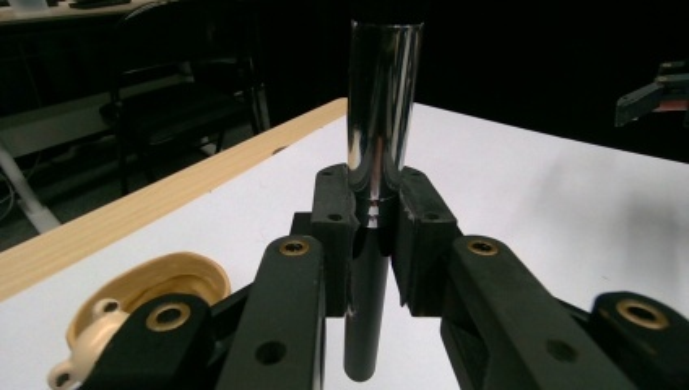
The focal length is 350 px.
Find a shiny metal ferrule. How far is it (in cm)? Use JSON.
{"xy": [385, 44], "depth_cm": 7.2}
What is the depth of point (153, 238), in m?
0.34
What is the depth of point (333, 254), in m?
0.08
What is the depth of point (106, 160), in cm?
173.7
